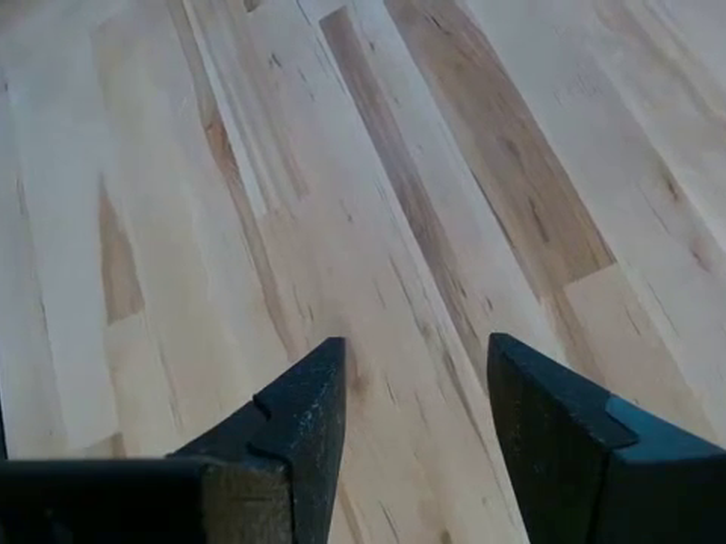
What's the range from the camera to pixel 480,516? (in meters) 0.239 m, roughly.
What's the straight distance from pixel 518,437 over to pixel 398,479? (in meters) I'd say 0.187 m.
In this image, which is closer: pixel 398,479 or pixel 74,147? Closer: pixel 398,479
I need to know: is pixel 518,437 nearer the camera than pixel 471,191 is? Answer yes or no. yes
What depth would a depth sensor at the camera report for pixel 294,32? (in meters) 0.339 m.
